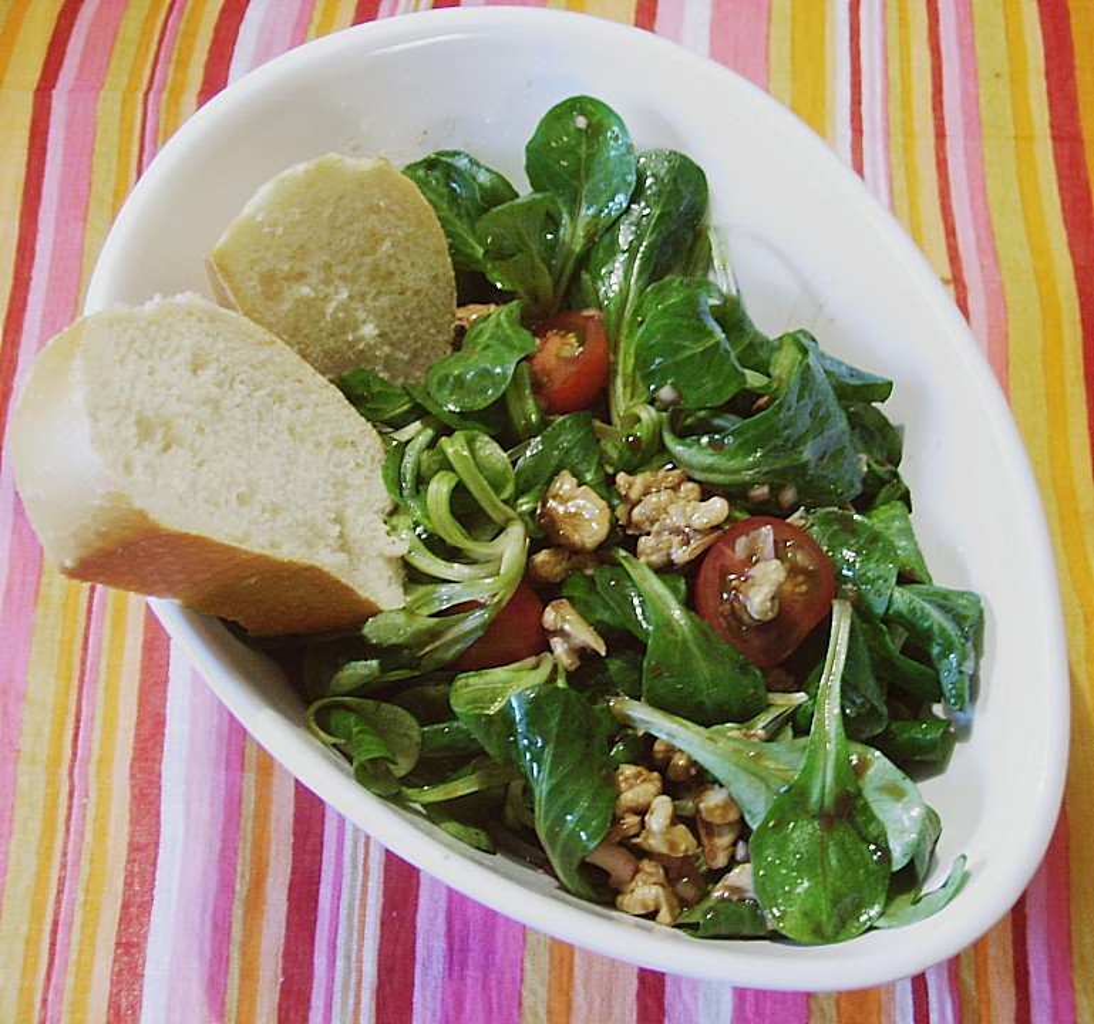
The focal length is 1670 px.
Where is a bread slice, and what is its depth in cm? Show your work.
Position in the image: (204, 471)
Endpoints: (30, 371), (400, 582)
Span in the image = sqrt((400 - 30)^2 + (582 - 371)^2) = 426 px
Physical span ≈ 8.6 cm
Distance from the camera = focal length * physical span / span in the image = 1670 * 8.6 / 426 = 33.7 cm
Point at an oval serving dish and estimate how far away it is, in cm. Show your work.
Position in the image: (784, 286)
Endpoints: (343, 37), (1033, 869)
Span in the image = sqrt((1033 - 343)^2 + (869 - 37)^2) = 1081 px
Physical span ≈ 23.9 cm
Distance from the camera = focal length * physical span / span in the image = 1670 * 23.9 / 1081 = 36.9 cm
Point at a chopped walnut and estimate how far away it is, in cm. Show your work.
Position in the image: (667, 516)
Endpoints: (616, 485), (713, 542)
Span in the image = sqrt((713 - 616)^2 + (542 - 485)^2) = 113 px
Physical span ≈ 2.5 cm
Distance from the camera = focal length * physical span / span in the image = 1670 * 2.5 / 113 = 36.9 cm
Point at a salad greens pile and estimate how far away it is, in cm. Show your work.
Position in the image: (648, 620)
Endpoints: (465, 154), (795, 939)
Span in the image = sqrt((795 - 465)^2 + (939 - 154)^2) = 852 px
Physical span ≈ 18.5 cm
Distance from the camera = focal length * physical span / span in the image = 1670 * 18.5 / 852 = 36.3 cm
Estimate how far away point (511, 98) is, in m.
0.397
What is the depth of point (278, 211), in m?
0.363
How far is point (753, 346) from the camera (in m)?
0.386
